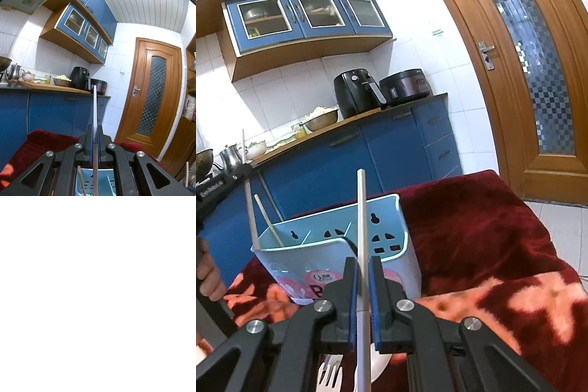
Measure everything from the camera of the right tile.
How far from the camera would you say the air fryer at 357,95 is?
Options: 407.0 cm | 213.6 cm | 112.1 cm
112.1 cm
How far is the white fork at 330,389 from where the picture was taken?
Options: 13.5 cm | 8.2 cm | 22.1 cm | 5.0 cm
13.5 cm
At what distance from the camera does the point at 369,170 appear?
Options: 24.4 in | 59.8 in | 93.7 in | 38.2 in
38.2 in
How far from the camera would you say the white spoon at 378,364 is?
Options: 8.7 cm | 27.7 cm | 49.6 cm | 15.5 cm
15.5 cm
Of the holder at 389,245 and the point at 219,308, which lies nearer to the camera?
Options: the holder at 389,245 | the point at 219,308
the point at 219,308
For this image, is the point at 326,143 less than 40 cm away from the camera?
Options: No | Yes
No
